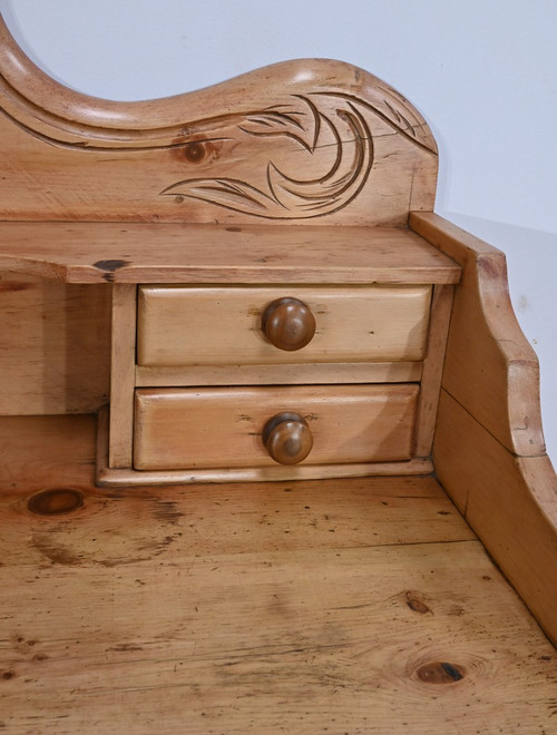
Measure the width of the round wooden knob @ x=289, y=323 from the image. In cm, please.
I'd estimate 3.7 centimetres.

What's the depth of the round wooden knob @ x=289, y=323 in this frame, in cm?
I'd estimate 86.8 centimetres.

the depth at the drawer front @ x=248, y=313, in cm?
Around 88.1 centimetres.

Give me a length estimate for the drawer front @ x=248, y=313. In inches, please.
It's about 7.8 inches long.

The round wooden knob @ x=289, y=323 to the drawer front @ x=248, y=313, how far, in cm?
Roughly 3.1 centimetres in a straight line.

